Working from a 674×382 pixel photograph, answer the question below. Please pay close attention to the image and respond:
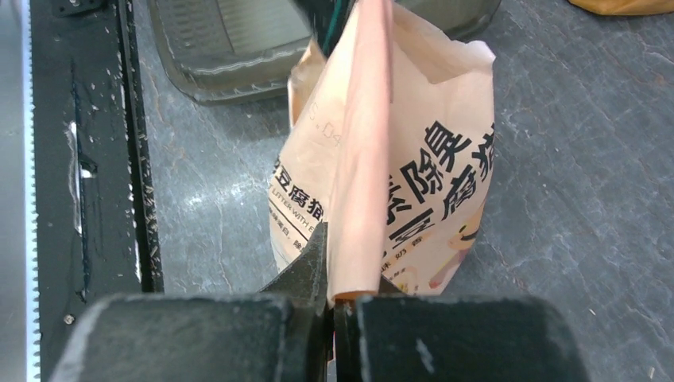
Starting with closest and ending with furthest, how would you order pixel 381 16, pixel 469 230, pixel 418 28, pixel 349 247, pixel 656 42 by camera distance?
pixel 349 247 → pixel 381 16 → pixel 418 28 → pixel 469 230 → pixel 656 42

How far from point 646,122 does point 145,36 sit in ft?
1.938

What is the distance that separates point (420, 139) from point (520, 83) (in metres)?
0.281

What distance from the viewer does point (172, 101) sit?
410mm

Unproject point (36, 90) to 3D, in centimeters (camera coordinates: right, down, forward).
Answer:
(-37.6, -12.7, 42.6)

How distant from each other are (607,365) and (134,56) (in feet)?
2.010

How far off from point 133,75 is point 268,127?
0.632 ft

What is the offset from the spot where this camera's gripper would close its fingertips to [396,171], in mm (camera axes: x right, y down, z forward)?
(31, -27, 12)

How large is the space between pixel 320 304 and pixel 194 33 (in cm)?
35.2

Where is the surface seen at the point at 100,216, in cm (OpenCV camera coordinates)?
(-26.5, 2.7, 38.2)

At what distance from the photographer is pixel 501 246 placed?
340 mm

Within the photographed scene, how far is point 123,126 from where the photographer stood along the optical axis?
40.8 cm

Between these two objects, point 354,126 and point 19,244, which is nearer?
point 354,126

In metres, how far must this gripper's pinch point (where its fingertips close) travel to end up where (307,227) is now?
0.019

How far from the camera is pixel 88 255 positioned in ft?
1.222

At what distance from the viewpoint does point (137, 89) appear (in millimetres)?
419

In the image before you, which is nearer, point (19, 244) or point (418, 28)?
point (418, 28)

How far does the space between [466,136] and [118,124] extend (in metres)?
0.405

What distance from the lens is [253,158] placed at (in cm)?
38.4

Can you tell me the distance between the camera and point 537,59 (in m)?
0.382

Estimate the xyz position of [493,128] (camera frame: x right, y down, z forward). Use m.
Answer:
(0.084, -0.034, 0.182)

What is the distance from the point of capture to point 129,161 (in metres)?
0.397

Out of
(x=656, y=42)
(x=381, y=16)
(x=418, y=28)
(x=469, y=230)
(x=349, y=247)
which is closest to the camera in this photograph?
(x=349, y=247)

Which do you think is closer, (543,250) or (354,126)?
(354,126)

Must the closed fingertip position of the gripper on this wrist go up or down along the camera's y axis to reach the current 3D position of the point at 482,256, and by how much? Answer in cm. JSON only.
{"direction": "down", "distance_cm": 4.7}

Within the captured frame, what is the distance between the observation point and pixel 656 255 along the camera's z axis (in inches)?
12.84

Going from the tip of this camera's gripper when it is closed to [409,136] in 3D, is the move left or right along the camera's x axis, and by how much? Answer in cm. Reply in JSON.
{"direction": "right", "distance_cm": 3.8}
